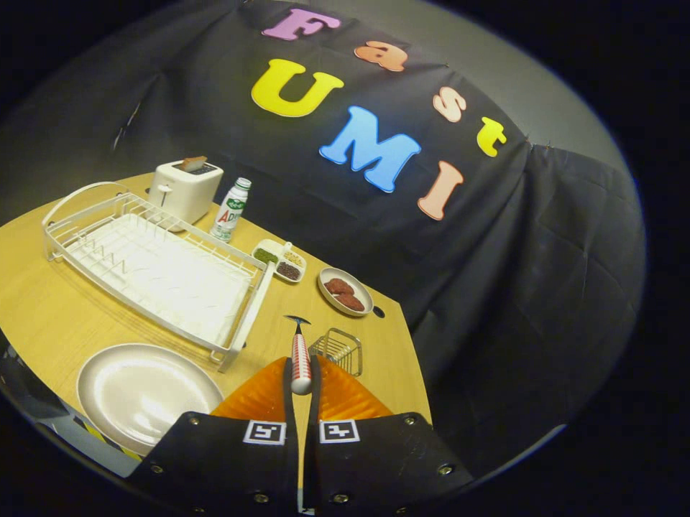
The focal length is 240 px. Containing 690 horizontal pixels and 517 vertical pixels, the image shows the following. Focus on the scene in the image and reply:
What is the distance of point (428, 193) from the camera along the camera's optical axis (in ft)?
3.14

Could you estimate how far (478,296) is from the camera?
97.1 cm

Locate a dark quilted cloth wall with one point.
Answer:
[522, 273]

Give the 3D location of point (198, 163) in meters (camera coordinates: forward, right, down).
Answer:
(0.465, -0.357, -0.286)

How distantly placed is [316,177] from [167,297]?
73.7cm

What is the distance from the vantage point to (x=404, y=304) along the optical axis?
1.18 metres

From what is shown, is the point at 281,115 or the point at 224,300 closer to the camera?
the point at 224,300

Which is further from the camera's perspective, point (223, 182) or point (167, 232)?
point (223, 182)

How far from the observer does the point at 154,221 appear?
378 mm

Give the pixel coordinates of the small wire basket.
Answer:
(338, 350)

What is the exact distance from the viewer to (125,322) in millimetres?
203

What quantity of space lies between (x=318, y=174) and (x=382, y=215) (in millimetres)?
326

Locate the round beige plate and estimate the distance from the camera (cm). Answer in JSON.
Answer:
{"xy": [146, 391], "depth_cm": 15.1}

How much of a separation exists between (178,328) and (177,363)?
5.7 cm

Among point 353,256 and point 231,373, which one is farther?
point 353,256

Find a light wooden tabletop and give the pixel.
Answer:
[55,315]

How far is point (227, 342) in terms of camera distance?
0.941 ft

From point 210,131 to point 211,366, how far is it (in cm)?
92.3

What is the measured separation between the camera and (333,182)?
87.8 cm

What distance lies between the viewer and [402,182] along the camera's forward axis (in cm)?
92.0

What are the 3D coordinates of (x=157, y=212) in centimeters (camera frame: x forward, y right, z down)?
(36.4, -37.8, -11.8)
